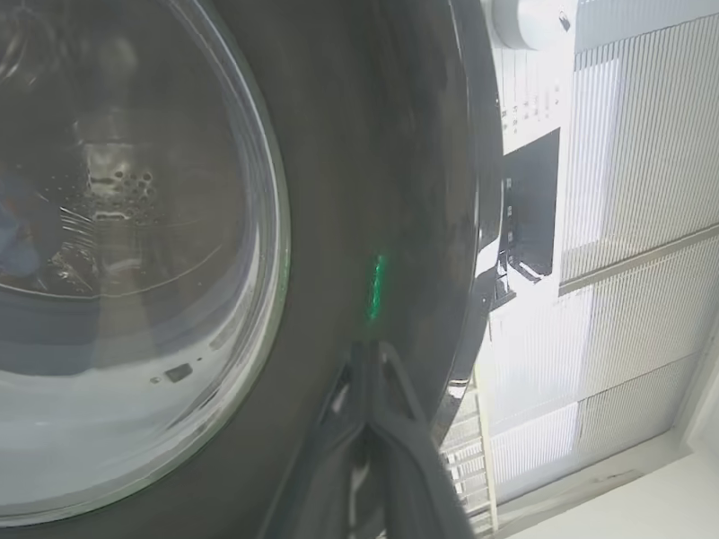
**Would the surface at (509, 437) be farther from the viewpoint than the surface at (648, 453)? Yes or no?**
No.

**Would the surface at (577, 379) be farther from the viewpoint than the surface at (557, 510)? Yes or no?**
No.

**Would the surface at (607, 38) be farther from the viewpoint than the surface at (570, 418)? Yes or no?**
No.

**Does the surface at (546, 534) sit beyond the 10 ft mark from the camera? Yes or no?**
No.

